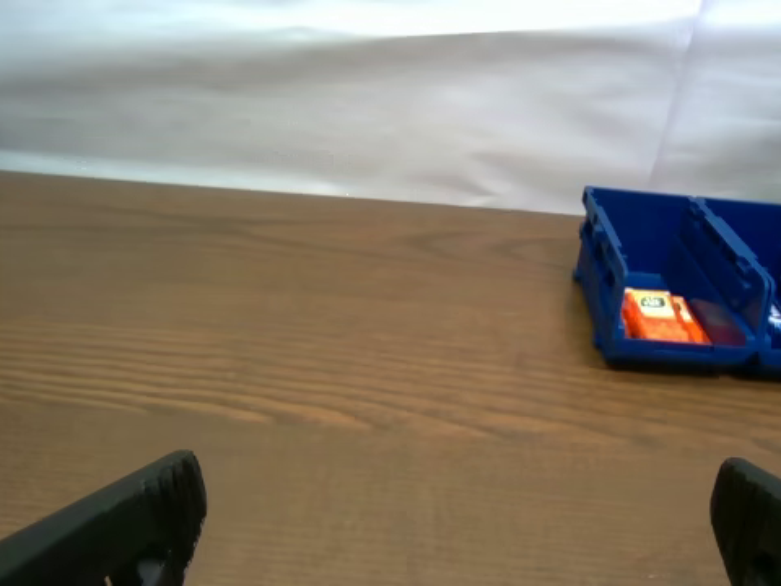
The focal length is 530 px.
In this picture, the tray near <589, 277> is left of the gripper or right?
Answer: Right, judging by the image.
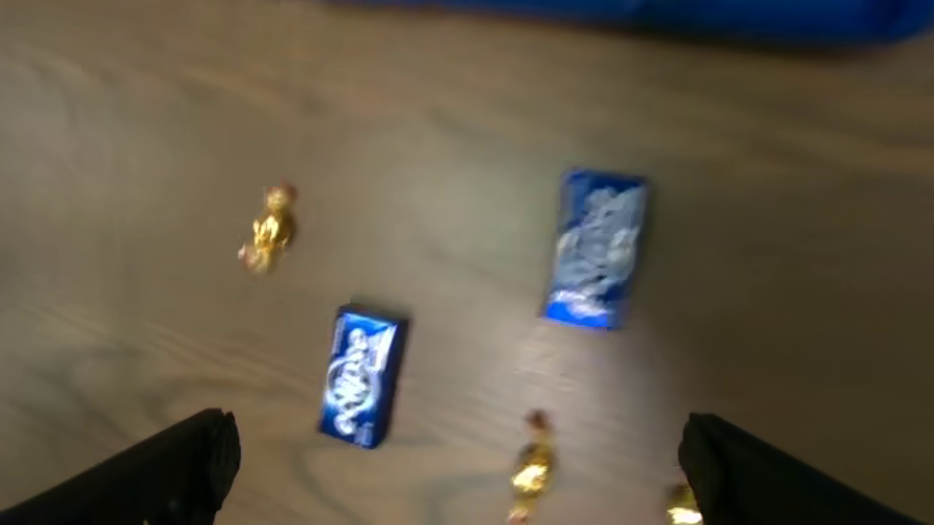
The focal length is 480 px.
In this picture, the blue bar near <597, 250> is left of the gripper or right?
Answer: Right, judging by the image.
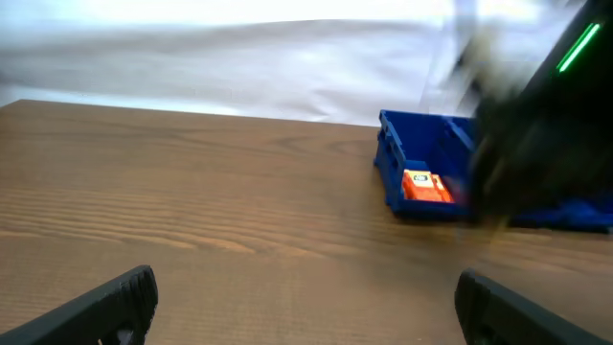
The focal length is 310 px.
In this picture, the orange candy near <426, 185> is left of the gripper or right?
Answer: Right, judging by the image.
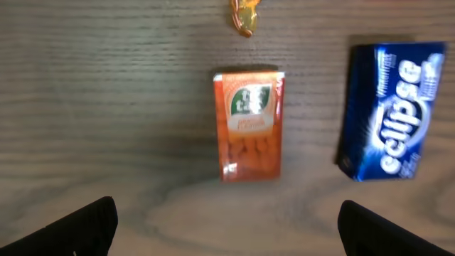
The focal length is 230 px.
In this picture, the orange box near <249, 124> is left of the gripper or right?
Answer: Right, judging by the image.
